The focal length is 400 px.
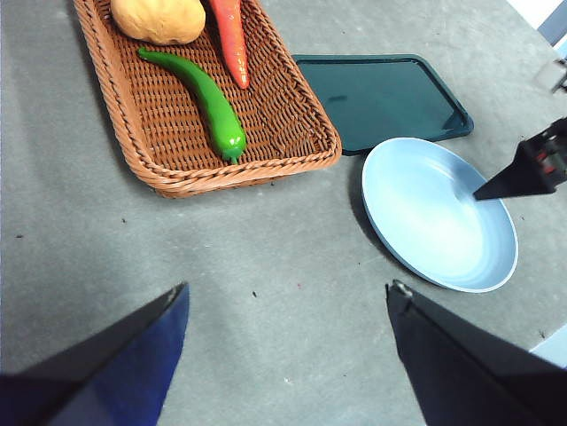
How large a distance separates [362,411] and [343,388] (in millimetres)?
22

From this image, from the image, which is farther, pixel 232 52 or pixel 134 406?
pixel 232 52

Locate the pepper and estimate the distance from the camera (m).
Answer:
(221, 117), 0.377 m

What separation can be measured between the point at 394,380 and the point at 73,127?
1.181 ft

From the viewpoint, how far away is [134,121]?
33.1 centimetres

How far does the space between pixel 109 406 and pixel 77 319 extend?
23.2cm

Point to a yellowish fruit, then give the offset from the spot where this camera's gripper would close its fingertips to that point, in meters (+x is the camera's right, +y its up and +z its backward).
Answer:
(158, 16), offset (-0.131, 0.222, -0.268)

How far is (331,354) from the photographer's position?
1.104ft

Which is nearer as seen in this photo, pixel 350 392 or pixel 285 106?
pixel 350 392

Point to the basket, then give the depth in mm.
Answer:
(125,133), 305 mm

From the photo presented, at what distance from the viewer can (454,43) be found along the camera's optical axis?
737mm

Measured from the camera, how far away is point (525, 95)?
0.729m

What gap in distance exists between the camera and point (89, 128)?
1.213ft

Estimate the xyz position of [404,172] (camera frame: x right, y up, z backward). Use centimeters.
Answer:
(13.7, 4.9, -48.5)

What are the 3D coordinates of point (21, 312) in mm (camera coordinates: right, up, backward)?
(-182, -67, -274)

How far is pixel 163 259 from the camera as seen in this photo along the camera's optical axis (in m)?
0.329

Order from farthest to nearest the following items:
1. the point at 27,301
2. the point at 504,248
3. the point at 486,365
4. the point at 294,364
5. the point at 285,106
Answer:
1. the point at 504,248
2. the point at 285,106
3. the point at 294,364
4. the point at 27,301
5. the point at 486,365

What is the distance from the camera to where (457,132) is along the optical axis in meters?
0.569

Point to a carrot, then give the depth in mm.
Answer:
(232, 40), 438 mm

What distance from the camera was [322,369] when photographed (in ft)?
1.074

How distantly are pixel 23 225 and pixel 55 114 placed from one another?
0.385 ft
